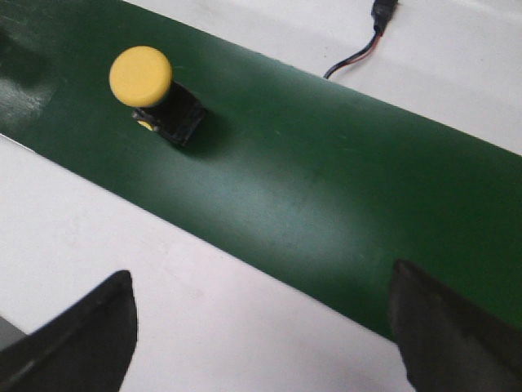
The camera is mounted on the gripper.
State the lateral offset of the green conveyor belt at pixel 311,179 with respect to the gripper tips. Use centimeters. Roughly is fine.

right 3 centimetres

Would you say the yellow button at pixel 140,75 is less than 40 centimetres from the gripper's fingertips? Return a boolean.

true

After a 30 centimetres push forward along its pointing axis, is the end effector still shy of the green conveyor belt? Return a boolean.

false

